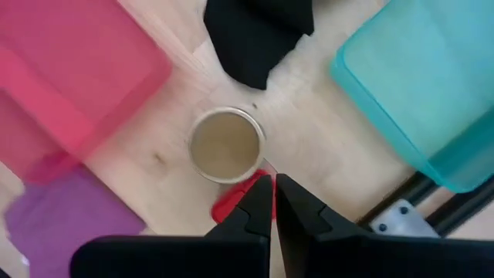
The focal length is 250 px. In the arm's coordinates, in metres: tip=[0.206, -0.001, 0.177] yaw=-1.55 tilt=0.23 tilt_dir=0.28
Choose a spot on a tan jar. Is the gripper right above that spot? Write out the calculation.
Tan jar: at (226, 145)
Spot straight below the gripper: (266, 134)
Error right in the picture ≈ -0.031 m
Error up in the picture ≈ 0.004 m
Picture right, in the arm's axes = (cos(yaw), sin(yaw)) = (cos(-1.55), sin(-1.55)) = (0.021, -1.000)
Picture up, in the arm's axes = (-sin(yaw), cos(yaw)) = (1.000, 0.021)
Move = error right * picture right + error up * picture up = -0.031 * (0.021, -1.000) + 0.004 * (1.000, 0.021) = (0.003, 0.031) m
New position = tip + move = (0.206, -0.001) + (0.003, 0.031) = (0.209, 0.030) m
Distance to move = sqrt(0.003^2 + 0.031^2) = 0.031 m
Lined up (within 0.02 m)? 0.031 >= 0.02, so no
